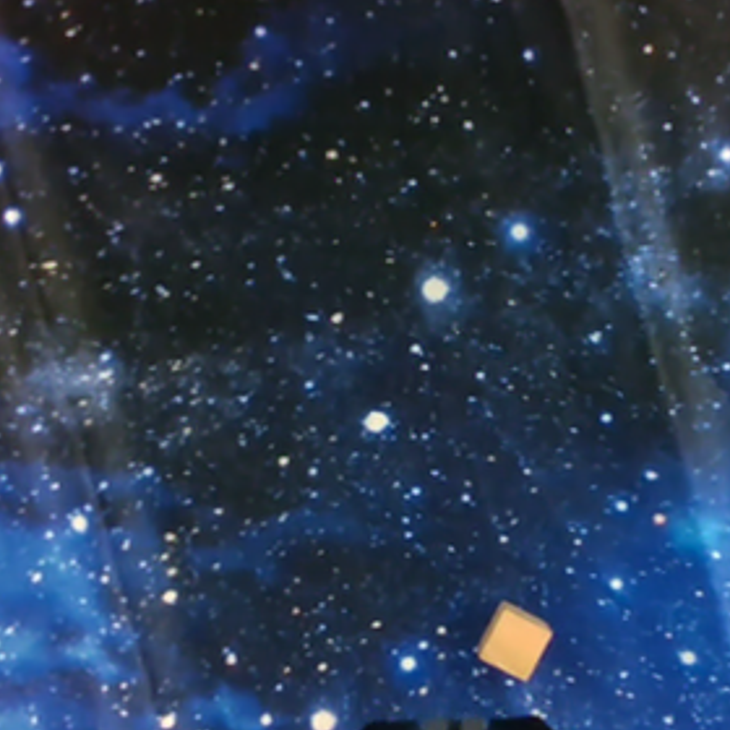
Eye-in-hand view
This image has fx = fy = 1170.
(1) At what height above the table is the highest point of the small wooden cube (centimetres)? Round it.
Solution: 2 centimetres
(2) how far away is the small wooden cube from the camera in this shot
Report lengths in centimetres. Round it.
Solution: 42 centimetres
